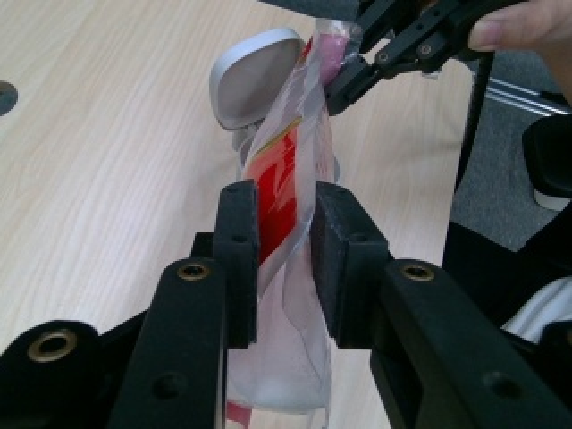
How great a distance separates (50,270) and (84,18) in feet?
1.036

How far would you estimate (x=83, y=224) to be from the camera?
0.371 meters

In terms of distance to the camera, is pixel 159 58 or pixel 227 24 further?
pixel 227 24

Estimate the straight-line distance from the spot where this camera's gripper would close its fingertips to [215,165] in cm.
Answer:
31.3

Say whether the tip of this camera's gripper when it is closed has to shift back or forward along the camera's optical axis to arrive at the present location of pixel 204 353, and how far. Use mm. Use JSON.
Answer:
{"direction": "back", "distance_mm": 56}

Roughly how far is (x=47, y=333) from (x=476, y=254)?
1.685 ft

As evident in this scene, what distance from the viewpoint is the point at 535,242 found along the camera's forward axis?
0.531 metres

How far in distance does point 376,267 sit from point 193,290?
0.125 feet

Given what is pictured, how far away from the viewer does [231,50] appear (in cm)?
24.4

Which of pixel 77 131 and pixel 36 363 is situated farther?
pixel 77 131

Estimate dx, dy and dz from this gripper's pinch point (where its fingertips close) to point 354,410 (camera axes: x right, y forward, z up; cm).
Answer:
(5.9, 23.3, -17.0)

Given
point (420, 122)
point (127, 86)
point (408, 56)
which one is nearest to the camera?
point (408, 56)

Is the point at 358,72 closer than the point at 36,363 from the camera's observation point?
No

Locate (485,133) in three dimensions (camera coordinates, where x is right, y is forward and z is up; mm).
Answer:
(599, 1215, 246)

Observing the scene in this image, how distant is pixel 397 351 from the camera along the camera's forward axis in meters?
0.077

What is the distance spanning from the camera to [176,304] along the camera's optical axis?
65 millimetres

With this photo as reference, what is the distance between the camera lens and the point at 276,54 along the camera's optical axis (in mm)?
259

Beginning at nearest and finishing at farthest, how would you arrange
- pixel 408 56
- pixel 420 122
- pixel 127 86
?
pixel 408 56, pixel 127 86, pixel 420 122

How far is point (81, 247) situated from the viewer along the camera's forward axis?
36.2 cm

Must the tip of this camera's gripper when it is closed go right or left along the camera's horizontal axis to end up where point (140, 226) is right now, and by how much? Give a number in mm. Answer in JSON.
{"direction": "left", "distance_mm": 147}

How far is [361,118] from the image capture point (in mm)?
453

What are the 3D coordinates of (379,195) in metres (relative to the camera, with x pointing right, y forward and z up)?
(0.099, 0.421, 0.020)

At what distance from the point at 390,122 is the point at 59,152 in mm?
367

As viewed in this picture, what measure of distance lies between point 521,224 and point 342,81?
1.080m

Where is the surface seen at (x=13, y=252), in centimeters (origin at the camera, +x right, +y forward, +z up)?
(-26.2, 35.2, -3.7)

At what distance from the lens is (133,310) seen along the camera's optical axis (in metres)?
0.349

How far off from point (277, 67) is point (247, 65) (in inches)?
1.14
